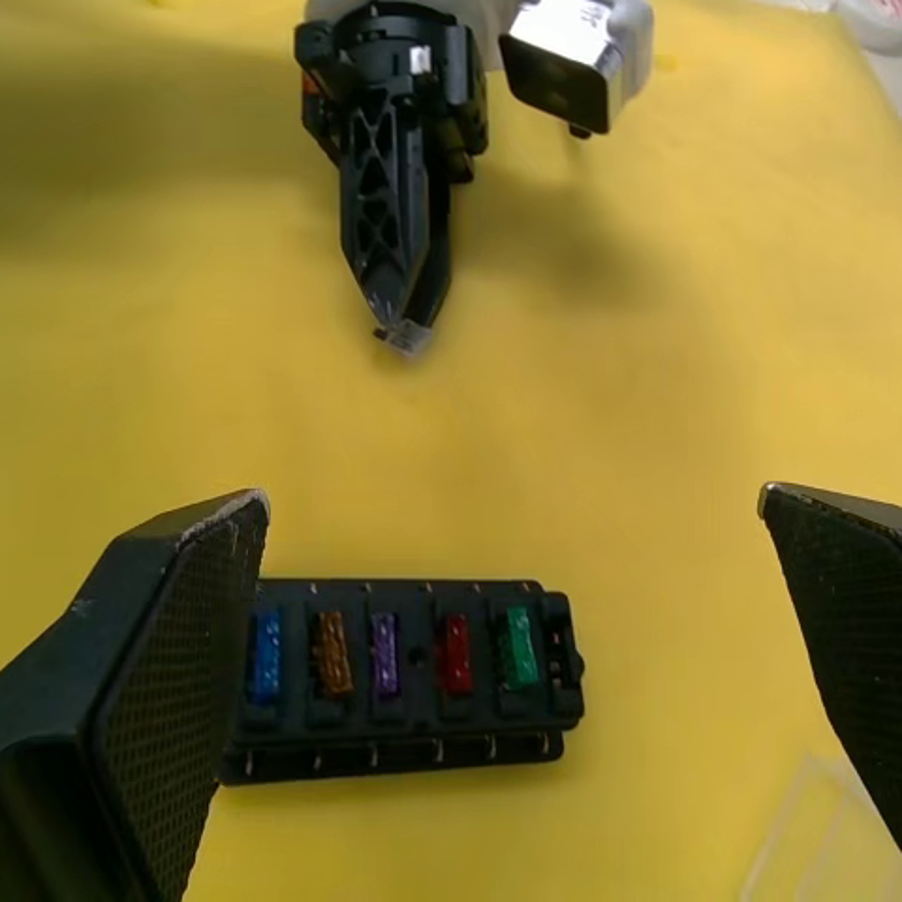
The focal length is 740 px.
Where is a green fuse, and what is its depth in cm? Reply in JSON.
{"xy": [519, 656], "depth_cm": 18.6}
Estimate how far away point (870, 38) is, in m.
0.483
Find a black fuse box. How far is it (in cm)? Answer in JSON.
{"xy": [373, 675], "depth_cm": 17.6}
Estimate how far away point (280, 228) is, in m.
0.267
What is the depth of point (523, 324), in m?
0.278
